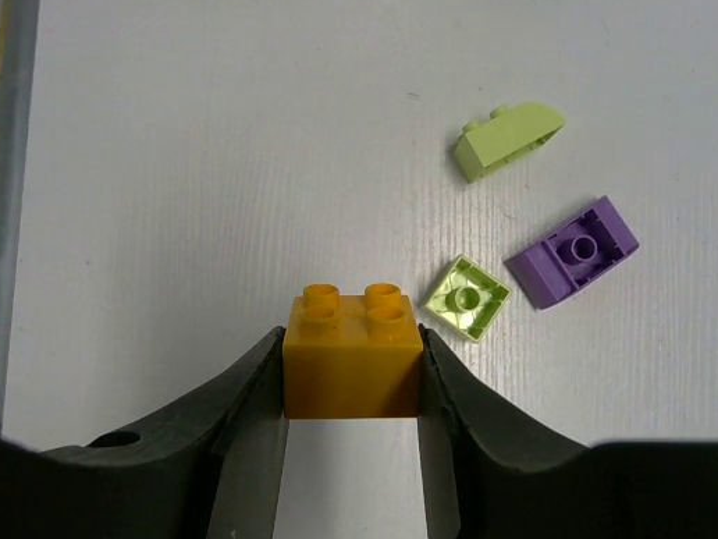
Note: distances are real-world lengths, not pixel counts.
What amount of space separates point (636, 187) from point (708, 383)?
11.2 cm

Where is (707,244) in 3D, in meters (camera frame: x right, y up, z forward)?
(0.191, 0.014, 0.290)

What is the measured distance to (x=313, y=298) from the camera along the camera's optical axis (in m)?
0.136

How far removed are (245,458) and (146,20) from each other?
284 mm

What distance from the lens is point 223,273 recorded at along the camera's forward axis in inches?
11.22

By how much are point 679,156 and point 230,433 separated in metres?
0.303

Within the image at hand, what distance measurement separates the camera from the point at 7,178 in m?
0.303

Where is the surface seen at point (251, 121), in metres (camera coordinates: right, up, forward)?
(-0.057, 0.078, 0.294)

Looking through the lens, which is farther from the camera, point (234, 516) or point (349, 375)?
point (349, 375)

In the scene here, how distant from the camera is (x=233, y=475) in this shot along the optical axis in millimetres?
82

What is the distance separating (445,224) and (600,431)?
5.33 inches

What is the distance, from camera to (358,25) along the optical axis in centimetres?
30.0

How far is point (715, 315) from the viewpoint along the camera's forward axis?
28.6 cm

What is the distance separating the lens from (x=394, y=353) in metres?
0.123

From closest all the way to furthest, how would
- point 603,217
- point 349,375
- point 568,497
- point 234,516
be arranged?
point 568,497
point 234,516
point 349,375
point 603,217

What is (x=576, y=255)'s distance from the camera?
0.276 m

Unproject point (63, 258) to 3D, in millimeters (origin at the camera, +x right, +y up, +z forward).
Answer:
(-153, 6, 285)

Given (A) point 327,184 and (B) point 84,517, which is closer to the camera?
(B) point 84,517

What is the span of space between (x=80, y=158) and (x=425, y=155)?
18.2cm

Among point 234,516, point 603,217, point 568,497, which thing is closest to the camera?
point 568,497

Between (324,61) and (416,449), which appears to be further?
(324,61)

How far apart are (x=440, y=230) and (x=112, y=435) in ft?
0.753

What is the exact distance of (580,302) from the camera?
0.286m
